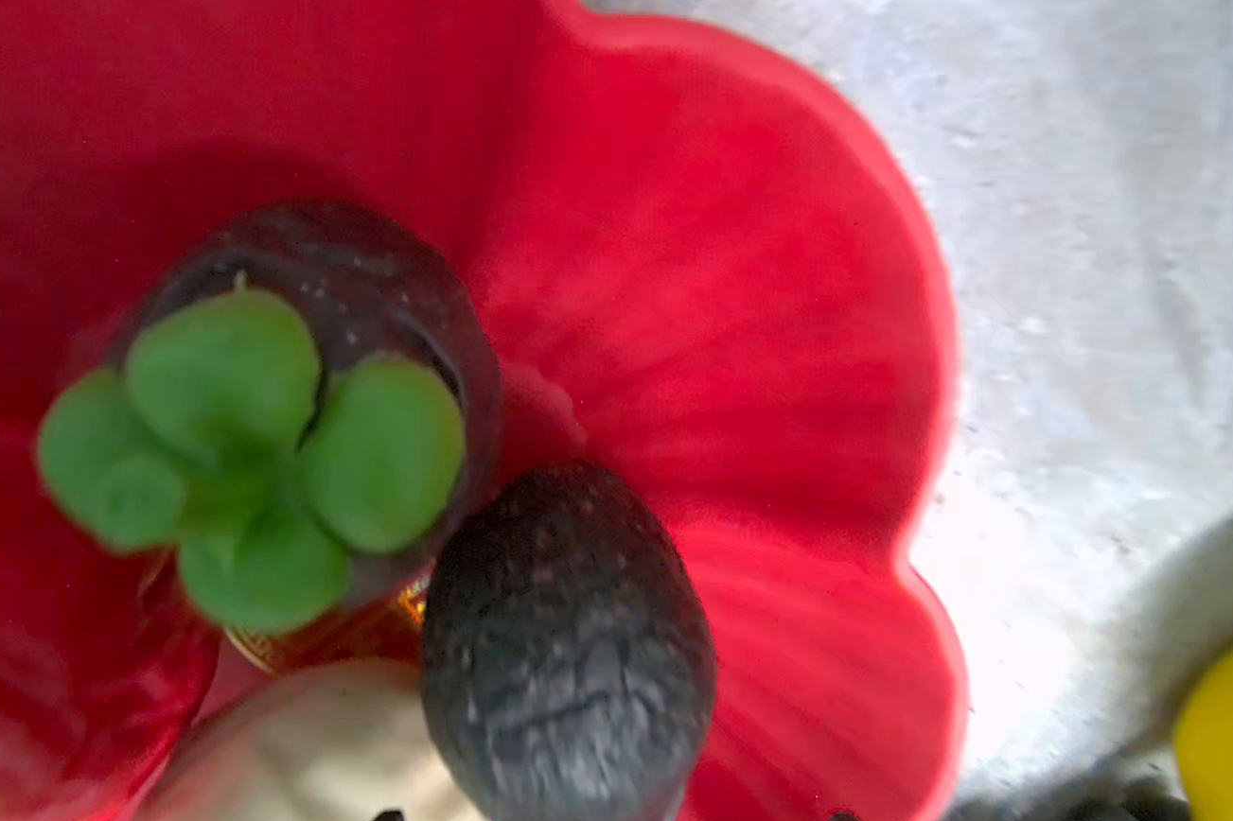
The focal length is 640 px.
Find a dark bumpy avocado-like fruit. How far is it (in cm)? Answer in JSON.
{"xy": [566, 628], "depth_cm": 10.0}
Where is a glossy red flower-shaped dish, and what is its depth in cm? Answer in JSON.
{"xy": [17, 84], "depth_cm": 9.0}
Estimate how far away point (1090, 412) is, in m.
0.156
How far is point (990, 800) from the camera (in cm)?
20.1
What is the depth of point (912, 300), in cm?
9.0
